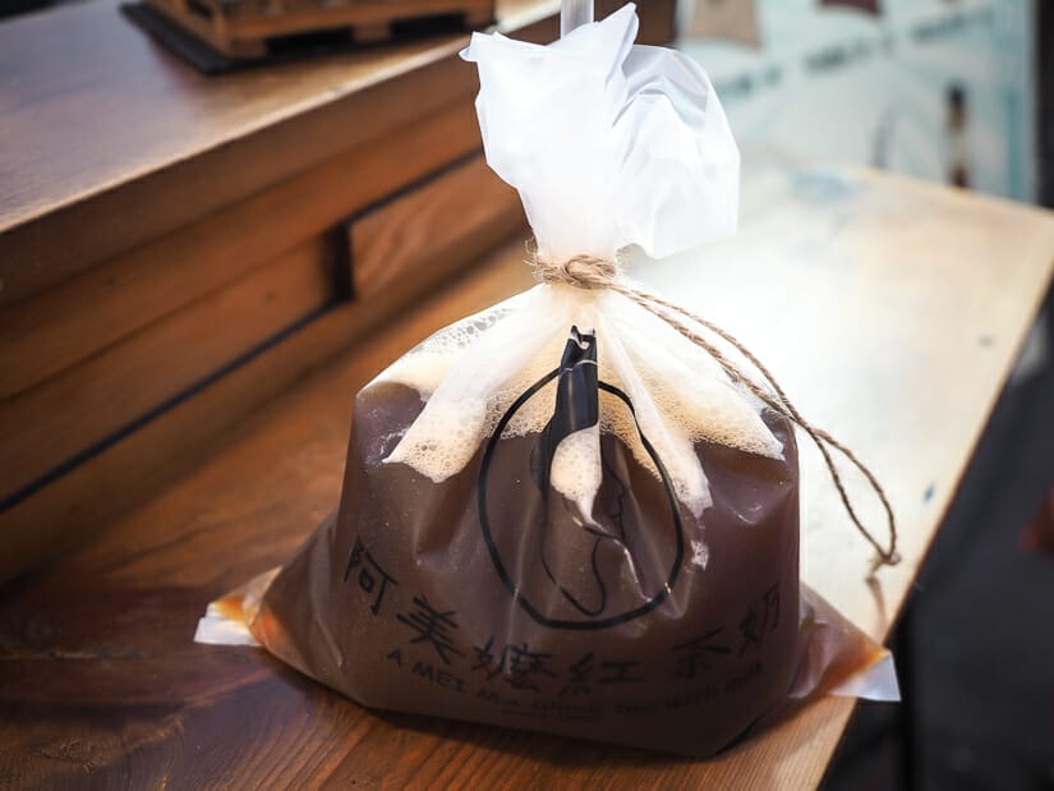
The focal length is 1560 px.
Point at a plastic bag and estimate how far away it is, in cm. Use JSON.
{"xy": [571, 460], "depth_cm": 47.7}
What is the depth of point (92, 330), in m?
0.594
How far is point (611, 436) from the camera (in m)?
0.494
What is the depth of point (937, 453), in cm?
64.9
